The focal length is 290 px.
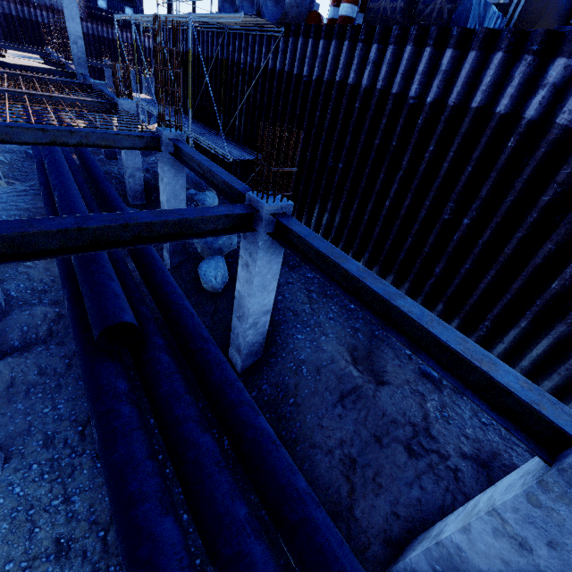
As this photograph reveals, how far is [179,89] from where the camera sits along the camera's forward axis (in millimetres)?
7316

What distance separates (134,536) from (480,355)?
4309 mm

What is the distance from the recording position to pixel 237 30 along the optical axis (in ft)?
36.0

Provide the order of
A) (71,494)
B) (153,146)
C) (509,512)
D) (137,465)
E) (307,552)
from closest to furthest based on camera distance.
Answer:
(509,512) < (307,552) < (137,465) < (71,494) < (153,146)

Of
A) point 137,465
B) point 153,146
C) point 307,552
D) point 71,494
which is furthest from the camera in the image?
point 153,146

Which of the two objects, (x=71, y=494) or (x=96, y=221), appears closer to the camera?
(x=96, y=221)

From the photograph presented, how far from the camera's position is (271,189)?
38.9ft

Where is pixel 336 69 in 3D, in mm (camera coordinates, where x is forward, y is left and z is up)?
(8250, -1457, 6252)

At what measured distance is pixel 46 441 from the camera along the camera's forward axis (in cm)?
542

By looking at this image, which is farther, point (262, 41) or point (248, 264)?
point (262, 41)

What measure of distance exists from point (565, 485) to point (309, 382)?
15.1 feet

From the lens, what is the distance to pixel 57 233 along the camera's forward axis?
3.40 m

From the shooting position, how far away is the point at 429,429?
18.4 ft

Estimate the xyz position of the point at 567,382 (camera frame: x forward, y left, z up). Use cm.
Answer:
(570, -561, -193)

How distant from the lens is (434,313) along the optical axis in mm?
7402

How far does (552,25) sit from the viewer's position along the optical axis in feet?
25.2

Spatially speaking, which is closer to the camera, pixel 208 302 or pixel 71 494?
pixel 71 494

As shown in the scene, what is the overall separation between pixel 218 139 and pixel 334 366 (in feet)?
36.6

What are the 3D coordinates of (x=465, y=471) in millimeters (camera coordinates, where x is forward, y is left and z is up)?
(5055, -3167, -3278)

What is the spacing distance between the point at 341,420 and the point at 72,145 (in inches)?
349

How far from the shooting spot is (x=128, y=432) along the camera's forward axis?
4.14m

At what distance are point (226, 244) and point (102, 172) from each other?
23.1 feet

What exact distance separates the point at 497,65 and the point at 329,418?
25.0 ft
